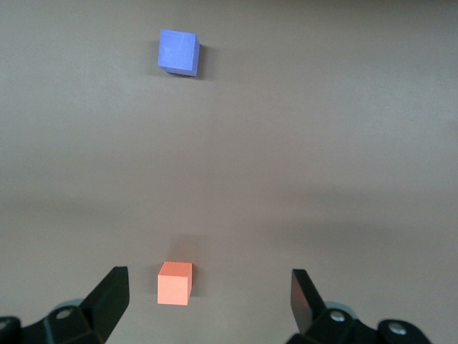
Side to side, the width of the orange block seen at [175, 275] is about 7 centimeters.
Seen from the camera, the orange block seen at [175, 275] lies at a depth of 55 centimeters.
